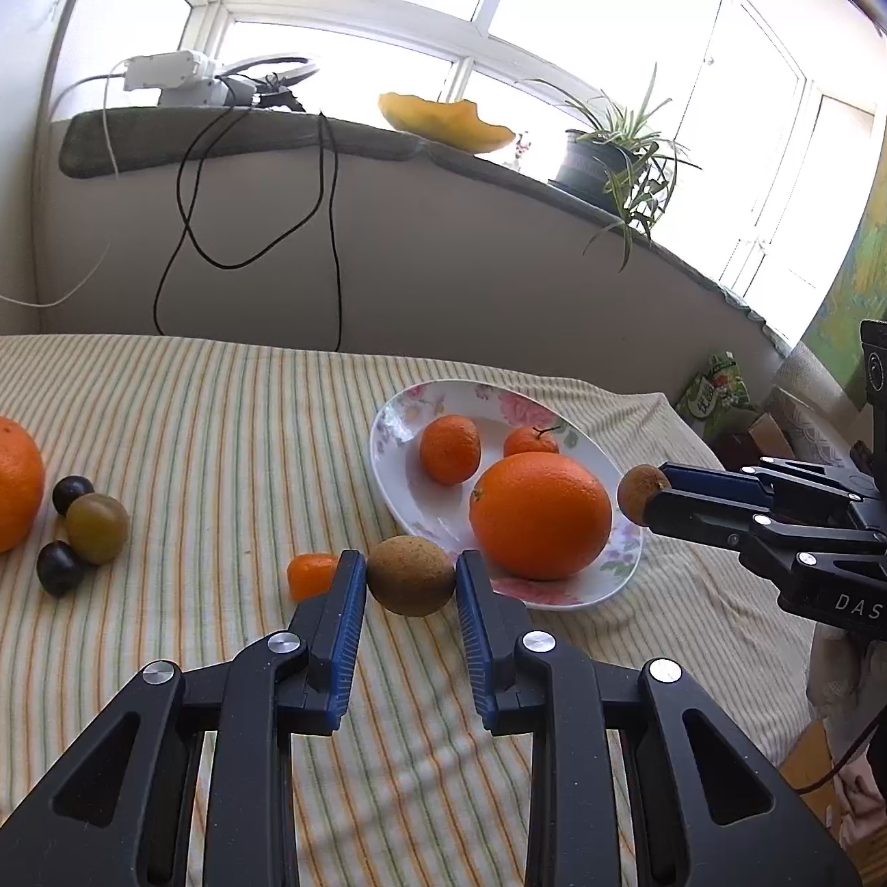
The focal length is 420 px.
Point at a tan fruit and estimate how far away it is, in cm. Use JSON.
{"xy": [411, 576], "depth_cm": 11.5}
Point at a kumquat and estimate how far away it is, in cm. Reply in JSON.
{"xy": [312, 573], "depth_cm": 16.9}
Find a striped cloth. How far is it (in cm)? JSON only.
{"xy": [180, 425], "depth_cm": 22.9}
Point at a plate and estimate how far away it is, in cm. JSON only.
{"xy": [396, 445], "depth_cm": 23.9}
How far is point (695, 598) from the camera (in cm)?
24.1
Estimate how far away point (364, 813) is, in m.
0.112
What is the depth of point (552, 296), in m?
0.563
